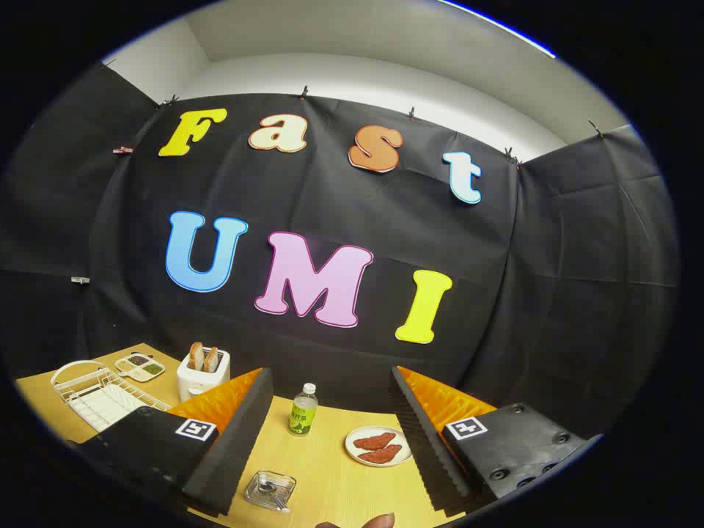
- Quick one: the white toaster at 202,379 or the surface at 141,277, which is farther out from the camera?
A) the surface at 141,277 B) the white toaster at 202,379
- A)
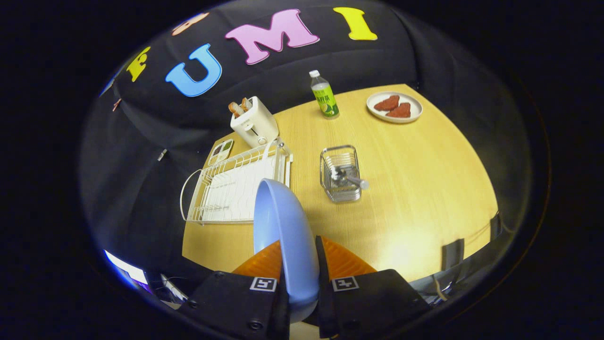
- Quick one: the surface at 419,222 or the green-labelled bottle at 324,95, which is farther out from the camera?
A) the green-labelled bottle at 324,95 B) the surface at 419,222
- A)
